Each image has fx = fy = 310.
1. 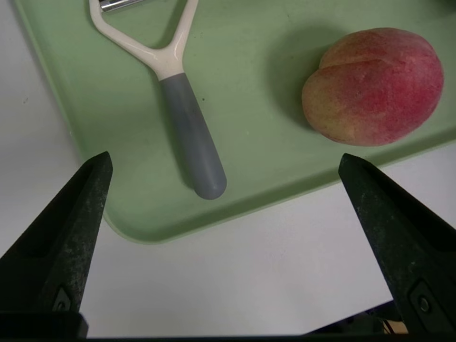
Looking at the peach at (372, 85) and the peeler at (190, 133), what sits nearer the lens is the peach.
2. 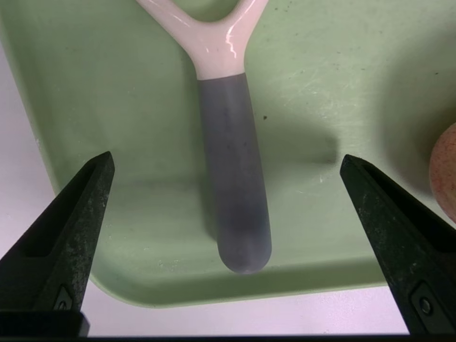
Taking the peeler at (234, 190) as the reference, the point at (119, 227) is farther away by 23 millimeters.
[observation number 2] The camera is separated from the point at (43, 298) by 62 millimeters.
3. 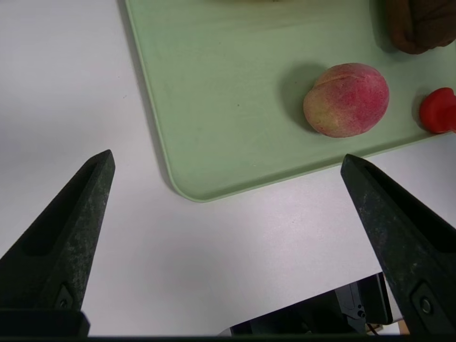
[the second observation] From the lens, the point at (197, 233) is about 148 millimeters away.
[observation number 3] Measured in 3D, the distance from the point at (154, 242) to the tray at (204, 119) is 134 millimeters.
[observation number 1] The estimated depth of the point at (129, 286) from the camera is 233 millimeters.
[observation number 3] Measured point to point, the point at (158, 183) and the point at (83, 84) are 118 millimeters apart.
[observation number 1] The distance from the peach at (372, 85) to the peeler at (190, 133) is 106 millimeters.
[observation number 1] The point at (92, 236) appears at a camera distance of 96 millimeters.
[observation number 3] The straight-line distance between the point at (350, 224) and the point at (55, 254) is 348 millimeters.
